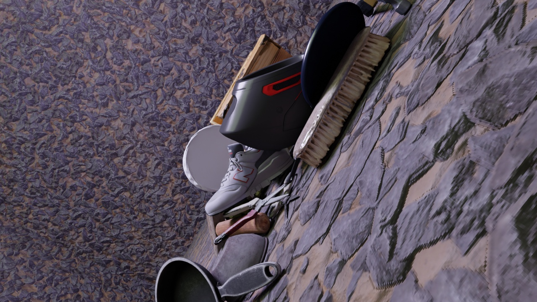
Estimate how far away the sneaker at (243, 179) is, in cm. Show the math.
Opposite edges: (204, 208), (293, 160)
True span across the line of sight ~ 23.5 cm
Span in pixels = sqrt((293 - 204)**2 + (208 - 160)**2) = 101 px
Focal length ~ 380 px
Distance = focal length * true span / span in pixels = 380 * 23.5 / 101 = 88.4 cm
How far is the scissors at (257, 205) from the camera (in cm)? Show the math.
Opposite edges: (214, 244), (290, 183)
True span across the line of sight ~ 20.3 cm
Span in pixels = sqrt((290 - 214)**2 + (244 - 183)**2) = 97 px
Distance = focal length * true span / span in pixels = 380 * 20.3 / 97 = 79.5 cm
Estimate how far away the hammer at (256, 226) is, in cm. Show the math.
Opposite edges: (209, 236), (267, 216)
True span across the line of sight ~ 14.6 cm
Span in pixels = sqrt((267 - 209)**2 + (236 - 216)**2) = 61 px
Distance = focal length * true span / span in pixels = 380 * 14.6 / 61 = 91.0 cm
